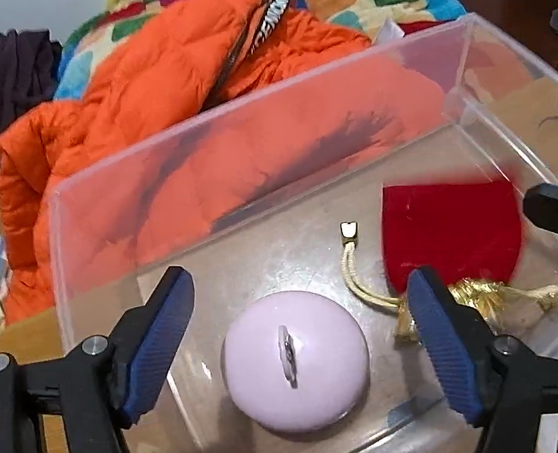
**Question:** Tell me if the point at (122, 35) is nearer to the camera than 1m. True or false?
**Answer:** true

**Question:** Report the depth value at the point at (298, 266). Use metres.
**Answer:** 0.194

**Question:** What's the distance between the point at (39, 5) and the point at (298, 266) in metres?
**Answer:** 1.707

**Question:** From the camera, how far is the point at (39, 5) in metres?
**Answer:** 1.123

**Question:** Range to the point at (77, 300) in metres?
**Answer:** 0.129

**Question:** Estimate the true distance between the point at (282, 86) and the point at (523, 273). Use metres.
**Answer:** 0.163

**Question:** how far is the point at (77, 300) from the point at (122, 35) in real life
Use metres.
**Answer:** 0.659

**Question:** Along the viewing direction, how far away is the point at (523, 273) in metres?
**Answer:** 0.167

